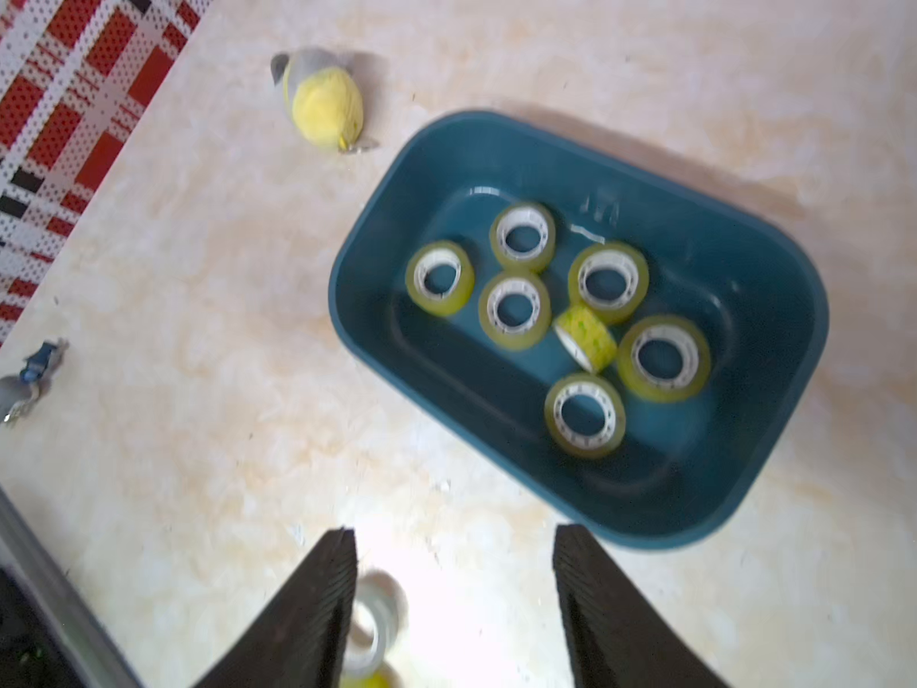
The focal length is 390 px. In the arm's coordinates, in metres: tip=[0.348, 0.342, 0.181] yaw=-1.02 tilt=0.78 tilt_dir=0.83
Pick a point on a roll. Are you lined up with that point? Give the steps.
Roll: pixel (437, 254)
Going straight down, the gripper lands at: (515, 498)
Gap right in the picture ≈ -0.049 m
Gap up in the picture ≈ 0.159 m
Picture right, in the arm's axes = (cos(yaw), sin(yaw)) = (cos(-1.02), sin(-1.02)) = (0.523, -0.852)
Picture up, in the arm's axes = (-sin(yaw), cos(yaw)) = (0.852, 0.523)
Move = gap right * picture right + gap up * picture up = -0.049 * (0.523, -0.852) + 0.159 * (0.852, 0.523) = (0.110, 0.125) m
Goal = tip + move = (0.348, 0.342) + (0.110, 0.125) = (0.458, 0.467) m
Distance to move = sqrt(0.110^2 + 0.125^2) = 0.167 m
Lined up (within 0.02 m)? 0.167 >= 0.02, so no
